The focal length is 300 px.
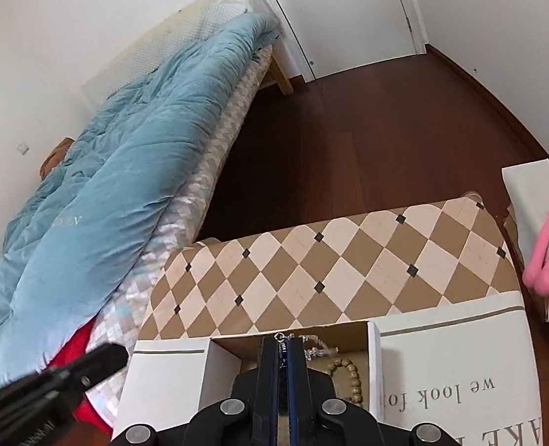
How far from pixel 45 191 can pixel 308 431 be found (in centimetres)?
164.5

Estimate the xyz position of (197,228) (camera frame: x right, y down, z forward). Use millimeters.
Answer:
(-178, 11, 694)

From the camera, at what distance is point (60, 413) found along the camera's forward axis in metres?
0.095

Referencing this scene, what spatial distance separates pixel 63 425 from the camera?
9.2cm

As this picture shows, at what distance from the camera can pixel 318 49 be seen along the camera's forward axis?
190.0 cm

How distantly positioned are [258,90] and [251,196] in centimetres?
119.8

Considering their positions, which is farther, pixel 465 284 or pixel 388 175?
pixel 388 175

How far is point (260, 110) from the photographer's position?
2058mm

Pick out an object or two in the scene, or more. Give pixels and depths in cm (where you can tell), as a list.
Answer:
- blue duvet (126,170): 59.5 cm
- wooden bead bracelet (349,377)
- silver chain (315,350)
- white cloth (457,367): 24.0 cm
- checkered table (324,268): 39.7 cm
- open white cardboard box (376,367): 22.0 cm

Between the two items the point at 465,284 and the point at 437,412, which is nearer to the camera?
the point at 437,412

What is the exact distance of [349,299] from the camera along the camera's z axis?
351 mm

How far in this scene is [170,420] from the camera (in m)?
0.334

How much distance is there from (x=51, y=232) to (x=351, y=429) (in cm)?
66.7

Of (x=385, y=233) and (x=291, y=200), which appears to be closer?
(x=385, y=233)

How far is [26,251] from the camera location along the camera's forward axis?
2.269ft

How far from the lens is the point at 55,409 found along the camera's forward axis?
93 millimetres

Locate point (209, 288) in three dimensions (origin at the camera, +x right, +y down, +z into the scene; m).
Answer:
(-0.103, 0.102, 0.468)

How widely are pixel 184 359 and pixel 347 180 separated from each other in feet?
3.190
